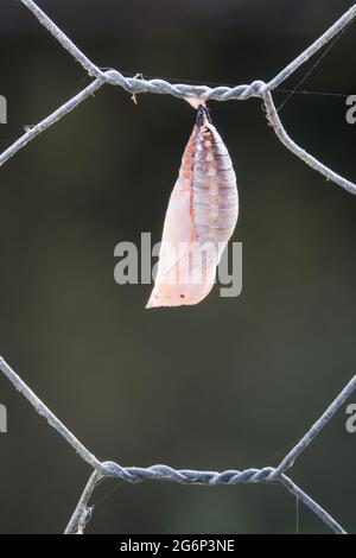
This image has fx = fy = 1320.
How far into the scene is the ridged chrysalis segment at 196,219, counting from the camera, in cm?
Close to 15 cm.
